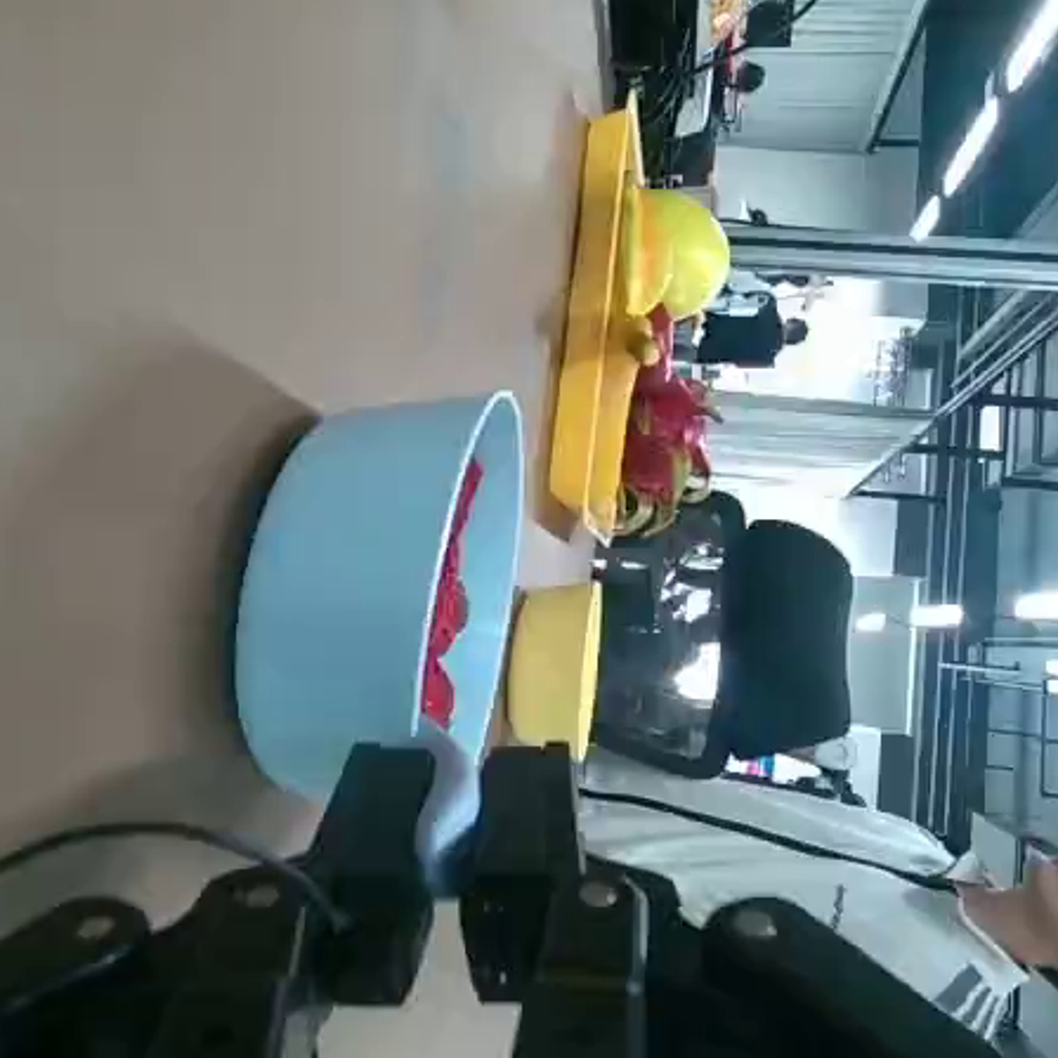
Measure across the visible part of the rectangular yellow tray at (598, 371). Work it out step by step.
Real size ≈ 31.6 cm
Edge pixels: (580, 518), (630, 100)
Size in the image = √((630 - 580)² + (518 - 100)²) = 421 px
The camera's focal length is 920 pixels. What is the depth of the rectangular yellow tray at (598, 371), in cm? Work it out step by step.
Distance = focal length · real size / size in the image = 920 · 31.6 / 421 = 69.1 cm
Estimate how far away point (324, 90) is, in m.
0.231
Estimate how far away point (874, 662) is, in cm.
668.5
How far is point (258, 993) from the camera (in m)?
0.085
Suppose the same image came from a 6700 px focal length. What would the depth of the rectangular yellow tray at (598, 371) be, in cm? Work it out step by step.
Distance = focal length · real size / size in the image = 6700 · 31.6 / 421 = 502.9 cm
